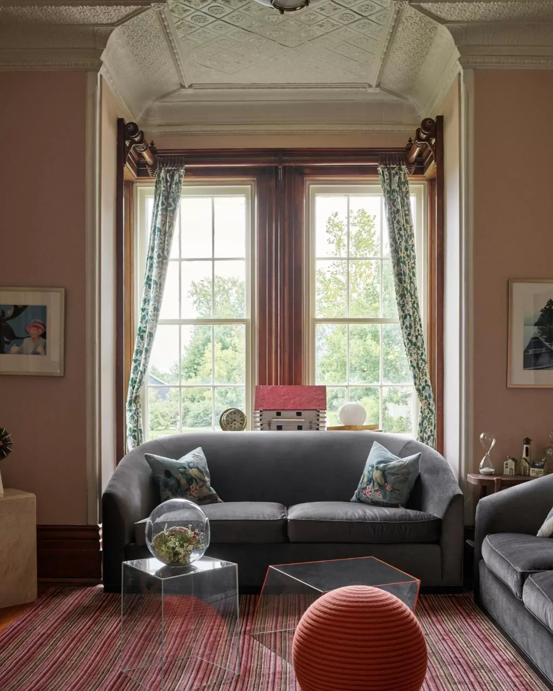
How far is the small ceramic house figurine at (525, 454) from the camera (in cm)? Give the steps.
Opposite edges: (526, 437), (524, 475)
Real size ≈ 26.1 cm
Apparent size = √((526 - 524)² + (475 - 437)²) = 38 px
Focal length ≈ 650 px
Depth = focal length × real size / apparent size = 650 × 26.1 / 38 = 446.4 cm
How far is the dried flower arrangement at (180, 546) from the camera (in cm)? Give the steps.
Opposite edges: (151, 543), (203, 543)
Real size ≈ 24.9 cm
Apparent size = 203 - 151 = 52 px
Depth = focal length × real size / apparent size = 650 × 24.9 / 52 = 311.2 cm
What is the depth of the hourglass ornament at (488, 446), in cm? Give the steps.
Opposite edges: (487, 433), (486, 475)
Real size ≈ 28.4 cm
Apparent size = √((487 - 486)² + (475 - 433)²) = 42 px
Depth = focal length × real size / apparent size = 650 × 28.4 / 42 = 439.5 cm
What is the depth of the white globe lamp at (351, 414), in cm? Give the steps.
Opposite edges: (338, 414), (366, 414)
Real size ≈ 23.3 cm
Apparent size = 366 - 338 = 28 px
Depth = focal length × real size / apparent size = 650 × 23.3 / 28 = 540.9 cm
